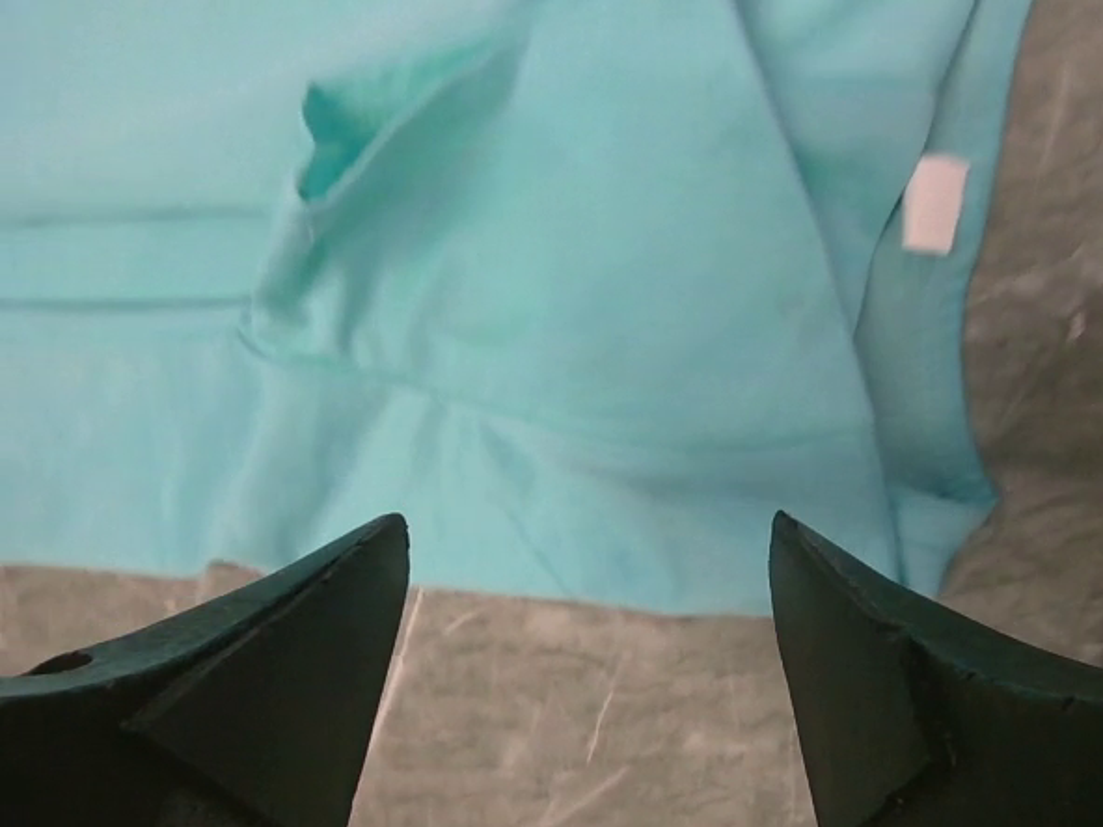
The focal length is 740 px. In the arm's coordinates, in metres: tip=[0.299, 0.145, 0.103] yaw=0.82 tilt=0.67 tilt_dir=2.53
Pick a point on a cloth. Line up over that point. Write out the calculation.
Cloth: pixel (578, 302)
Spot straight below the gripper: (629, 441)
Error right in the image ≈ -0.017 m
Error up in the image ≈ 0.044 m
Image right, in the arm's axes = (cos(yaw), sin(yaw)) = (cos(0.82), sin(0.82)) = (0.682, 0.731)
Image up, in the arm's axes = (-sin(yaw), cos(yaw)) = (-0.731, 0.682)
Move = error right × image right + error up × image up = -0.017 × (0.682, 0.731) + 0.044 × (-0.731, 0.682) = (-0.044, 0.018) m
Goal = tip + move = (0.299, 0.145) + (-0.044, 0.018) = (0.255, 0.163) m
Distance to move = √((-0.044)² + 0.018²) = 0.048 m
Lined up already (within 0.02 m)? 0.048 ≥ 0.02, so no
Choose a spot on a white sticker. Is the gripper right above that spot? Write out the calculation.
White sticker: pixel (934, 200)
Spot straight below the gripper: (629, 441)
Error right in the image ≈ 0.089 m
Error up in the image ≈ 0.075 m
Image right, in the arm's axes = (cos(yaw), sin(yaw)) = (cos(0.82), sin(0.82)) = (0.682, 0.731)
Image up, in the arm's axes = (-sin(yaw), cos(yaw)) = (-0.731, 0.682)
Move = error right × image right + error up × image up = 0.089 × (0.682, 0.731) + 0.075 × (-0.731, 0.682) = (0.006, 0.116) m
Goal = tip + move = (0.299, 0.145) + (0.006, 0.116) = (0.305, 0.261) m
Distance to move = √(0.006² + 0.116²) = 0.116 m
Lined up (within 0.02 m)? 0.116 ≥ 0.02, so no
